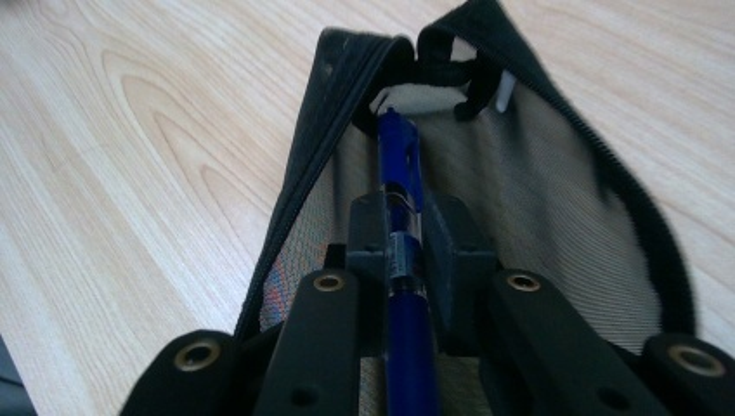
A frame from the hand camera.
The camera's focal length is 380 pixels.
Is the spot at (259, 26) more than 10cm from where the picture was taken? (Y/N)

Y

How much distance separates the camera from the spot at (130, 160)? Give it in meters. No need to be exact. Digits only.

0.20

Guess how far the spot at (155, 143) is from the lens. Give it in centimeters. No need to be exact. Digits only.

20

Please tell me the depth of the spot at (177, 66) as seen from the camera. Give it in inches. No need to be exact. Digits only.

9

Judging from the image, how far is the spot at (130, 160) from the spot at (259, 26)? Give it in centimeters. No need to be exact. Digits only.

10

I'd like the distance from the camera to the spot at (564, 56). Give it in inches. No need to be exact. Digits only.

7

